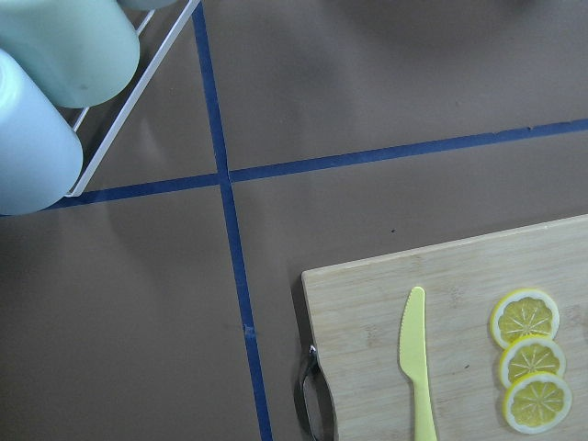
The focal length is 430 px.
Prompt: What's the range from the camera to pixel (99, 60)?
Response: From the lens, pixel (99, 60) is about 24.5 cm away.

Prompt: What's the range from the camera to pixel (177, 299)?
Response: From the lens, pixel (177, 299) is about 36.9 cm away.

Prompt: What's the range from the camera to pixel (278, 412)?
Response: From the lens, pixel (278, 412) is about 37.7 cm away.

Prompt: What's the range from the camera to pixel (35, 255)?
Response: From the lens, pixel (35, 255) is about 36.2 cm away.

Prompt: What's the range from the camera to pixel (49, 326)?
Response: From the lens, pixel (49, 326) is about 36.5 cm away.

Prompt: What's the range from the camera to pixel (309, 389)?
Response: From the lens, pixel (309, 389) is about 37.7 cm away.

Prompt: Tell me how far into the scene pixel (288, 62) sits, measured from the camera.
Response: Pixel (288, 62) sits 36.1 cm from the camera.

